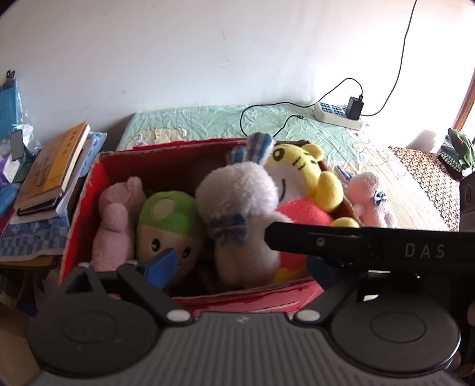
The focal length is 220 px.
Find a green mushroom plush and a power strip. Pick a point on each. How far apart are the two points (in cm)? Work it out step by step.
Green mushroom plush: at (169, 219), depth ≈ 19.6 cm
Power strip: at (335, 114), depth ≈ 59.4 cm
Difference across the image ≈ 43.8 cm
Depth difference = 59.4 − 19.6 = 39.8 cm
Total distance = √(difference across the image² + depth difference²) = √(43.8² + 39.8²) = 59.2 cm
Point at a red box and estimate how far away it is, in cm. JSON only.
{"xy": [237, 297], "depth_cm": 15.4}
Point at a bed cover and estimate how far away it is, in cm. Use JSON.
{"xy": [207, 118], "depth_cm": 56.1}
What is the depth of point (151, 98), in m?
0.559
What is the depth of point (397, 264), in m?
0.076
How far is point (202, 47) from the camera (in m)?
0.486
